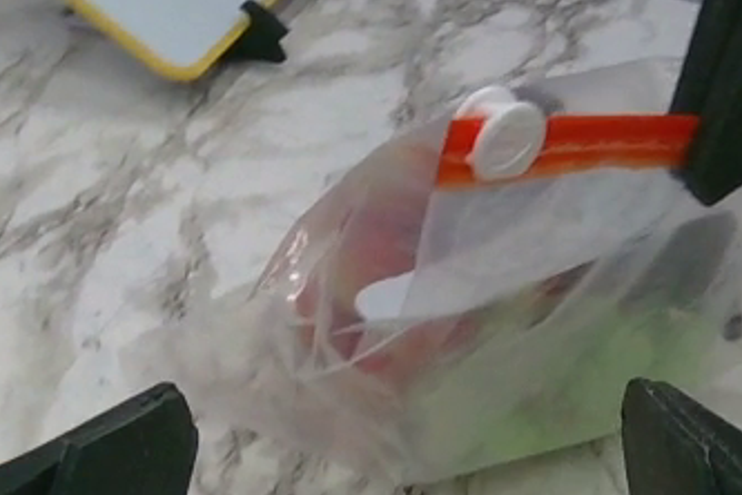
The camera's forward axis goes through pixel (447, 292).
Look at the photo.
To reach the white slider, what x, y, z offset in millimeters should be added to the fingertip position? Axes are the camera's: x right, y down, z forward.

(19, -48, 7)

